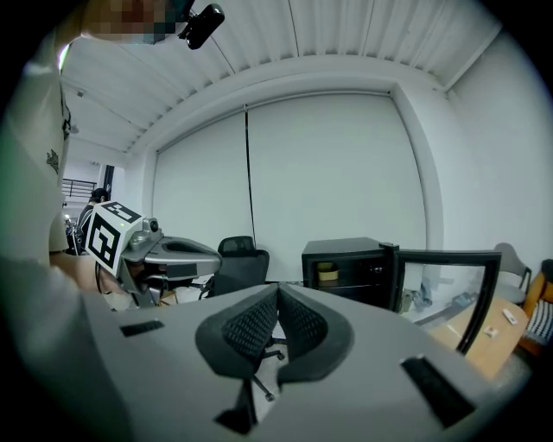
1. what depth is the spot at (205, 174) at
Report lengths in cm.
About 140.6cm.
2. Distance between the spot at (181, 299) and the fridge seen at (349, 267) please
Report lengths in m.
~1.959m
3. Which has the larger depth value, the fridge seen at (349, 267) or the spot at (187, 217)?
The more distant is the spot at (187, 217).
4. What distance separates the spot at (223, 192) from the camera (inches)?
Approximately 53.1in.
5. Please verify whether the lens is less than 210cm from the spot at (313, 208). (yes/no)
Yes
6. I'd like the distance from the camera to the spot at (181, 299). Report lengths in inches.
Maybe 51.8in.
